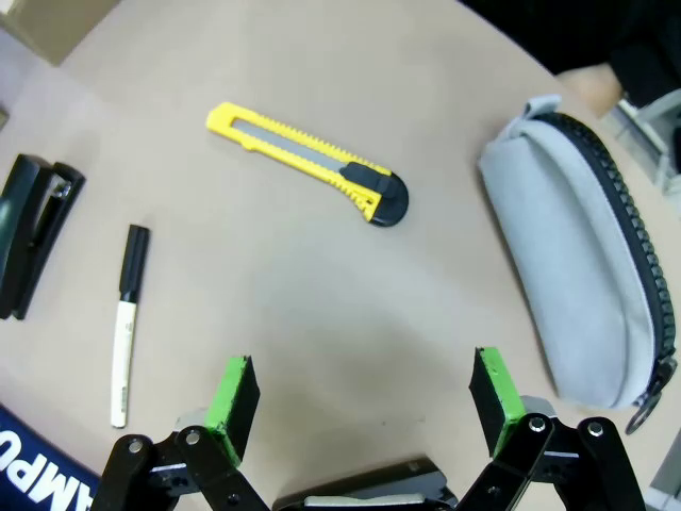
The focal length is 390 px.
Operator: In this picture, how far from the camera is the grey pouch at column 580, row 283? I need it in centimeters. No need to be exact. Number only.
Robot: 21
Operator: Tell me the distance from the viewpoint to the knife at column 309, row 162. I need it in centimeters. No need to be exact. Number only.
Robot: 25
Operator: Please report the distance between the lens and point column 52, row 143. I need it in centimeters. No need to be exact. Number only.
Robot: 23
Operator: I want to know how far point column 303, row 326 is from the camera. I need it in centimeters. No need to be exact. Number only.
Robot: 24
